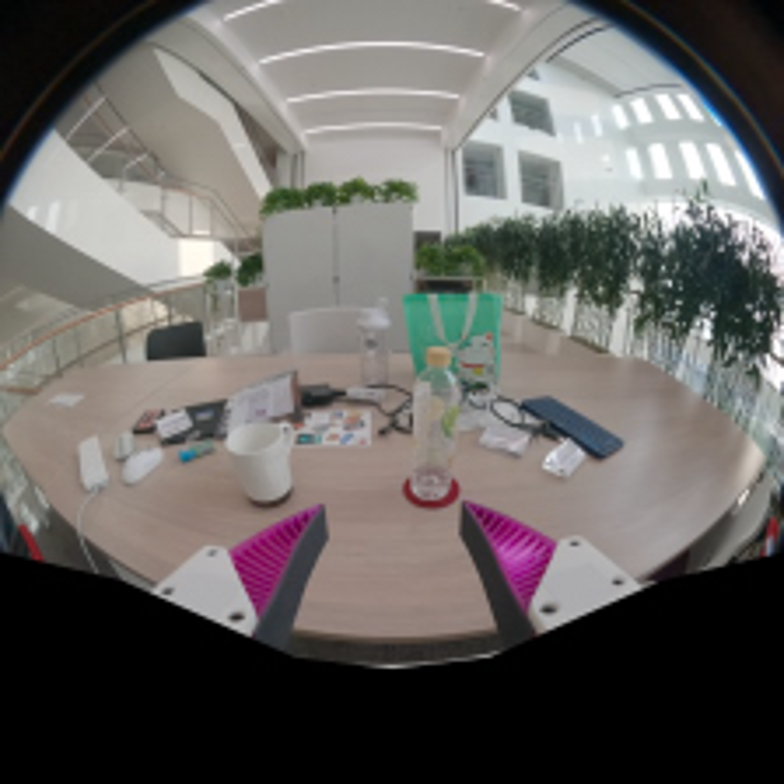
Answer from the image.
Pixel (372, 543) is 0 mm above the table.
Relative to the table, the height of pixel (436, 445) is 102 mm.
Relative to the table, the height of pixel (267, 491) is 35 mm.
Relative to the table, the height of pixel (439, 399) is 169 mm.
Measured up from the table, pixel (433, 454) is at 87 mm.
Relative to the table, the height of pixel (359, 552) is 0 mm.
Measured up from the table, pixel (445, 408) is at 157 mm.
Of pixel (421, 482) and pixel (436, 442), pixel (421, 482) is lower.
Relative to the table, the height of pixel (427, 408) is 155 mm.
